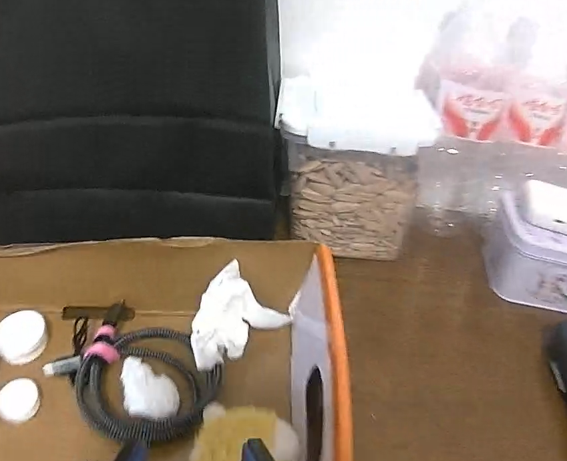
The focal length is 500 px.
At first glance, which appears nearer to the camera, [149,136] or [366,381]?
[366,381]

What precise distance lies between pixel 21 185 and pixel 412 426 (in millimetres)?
346

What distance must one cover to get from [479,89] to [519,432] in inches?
9.84

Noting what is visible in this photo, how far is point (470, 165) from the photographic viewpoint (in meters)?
0.40

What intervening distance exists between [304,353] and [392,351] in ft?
0.24

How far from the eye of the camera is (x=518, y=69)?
0.36 meters

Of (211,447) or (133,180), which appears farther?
(133,180)

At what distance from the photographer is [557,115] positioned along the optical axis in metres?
0.37

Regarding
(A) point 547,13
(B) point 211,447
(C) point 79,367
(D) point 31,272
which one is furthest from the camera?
(A) point 547,13

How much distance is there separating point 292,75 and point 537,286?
0.26m

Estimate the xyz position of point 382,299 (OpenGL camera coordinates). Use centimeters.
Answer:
(7.5, -5.0, -37.0)

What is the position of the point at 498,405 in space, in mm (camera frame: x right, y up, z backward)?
(149, -108, -298)

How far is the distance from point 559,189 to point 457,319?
0.14 metres

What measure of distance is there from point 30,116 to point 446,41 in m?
0.33

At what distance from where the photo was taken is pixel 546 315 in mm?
368

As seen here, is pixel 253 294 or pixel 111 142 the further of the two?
pixel 111 142

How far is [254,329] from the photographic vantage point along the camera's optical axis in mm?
336

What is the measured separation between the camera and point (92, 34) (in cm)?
29.6

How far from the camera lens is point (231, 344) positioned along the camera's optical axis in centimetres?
29.7

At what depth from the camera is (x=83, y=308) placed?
0.34 m

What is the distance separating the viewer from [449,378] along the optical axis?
314 millimetres

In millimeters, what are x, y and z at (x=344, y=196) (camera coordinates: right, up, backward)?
(46, 26, -368)

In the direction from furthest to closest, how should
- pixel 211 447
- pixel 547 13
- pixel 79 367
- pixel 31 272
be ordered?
pixel 547 13
pixel 31 272
pixel 79 367
pixel 211 447
